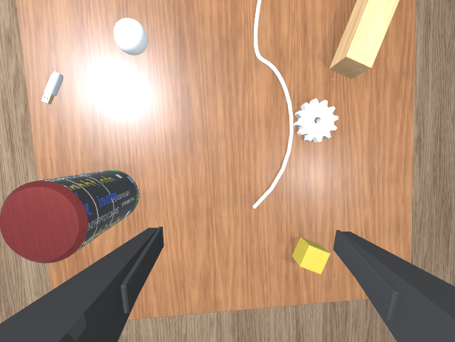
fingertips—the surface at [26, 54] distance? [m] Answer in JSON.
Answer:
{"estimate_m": 0.354}
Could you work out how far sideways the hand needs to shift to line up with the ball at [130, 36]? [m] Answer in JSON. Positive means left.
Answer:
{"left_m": 0.121}
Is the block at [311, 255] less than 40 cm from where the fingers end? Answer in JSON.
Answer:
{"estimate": true}
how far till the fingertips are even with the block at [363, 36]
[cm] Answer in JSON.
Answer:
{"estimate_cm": 18.8}
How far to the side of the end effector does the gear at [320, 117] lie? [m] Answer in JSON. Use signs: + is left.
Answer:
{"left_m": -0.110}
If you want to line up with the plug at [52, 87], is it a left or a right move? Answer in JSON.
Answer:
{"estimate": "left"}
